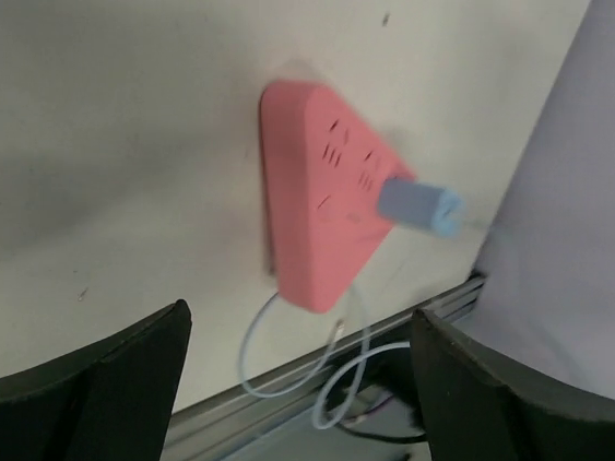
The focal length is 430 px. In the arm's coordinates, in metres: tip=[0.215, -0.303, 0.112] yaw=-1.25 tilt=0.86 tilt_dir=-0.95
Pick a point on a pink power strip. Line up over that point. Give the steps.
Pink power strip: at (329, 164)
Going straight down, the gripper lands at: (146, 212)
Gap right in the picture ~ 0.089 m
Gap up in the picture ~ 0.006 m
Picture right, in the arm's axes = (cos(yaw), sin(yaw)) = (cos(-1.25), sin(-1.25)) = (0.315, -0.949)
Picture up, in the arm's axes = (-sin(yaw), cos(yaw)) = (0.949, 0.315)
Move = gap right * picture right + gap up * picture up = 0.089 * (0.315, -0.949) + 0.006 * (0.949, 0.315) = (0.034, -0.083) m
New position = tip + move = (0.215, -0.303) + (0.034, -0.083) = (0.249, -0.386) m
Distance to move = sqrt(0.034**2 + (-0.083)**2) = 0.090 m
Lined up before moving (within 0.02 m)? 0.090 >= 0.02, so no
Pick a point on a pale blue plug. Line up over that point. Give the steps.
Pale blue plug: at (423, 207)
Going straight down, the gripper lands at: (146, 212)
Gap right in the picture ~ 0.142 m
Gap up in the picture ~ -0.029 m
Picture right, in the arm's axes = (cos(yaw), sin(yaw)) = (cos(-1.25), sin(-1.25)) = (0.315, -0.949)
Picture up, in the arm's axes = (-sin(yaw), cos(yaw)) = (0.949, 0.315)
Move = gap right * picture right + gap up * picture up = 0.142 * (0.315, -0.949) + (-0.029) * (0.949, 0.315) = (0.017, -0.144) m
New position = tip + move = (0.215, -0.303) + (0.017, -0.144) = (0.232, -0.447) m
Distance to move = sqrt(0.017**2 + (-0.144)**2) = 0.145 m
Lined up before moving (within 0.02 m)? 0.145 >= 0.02, so no
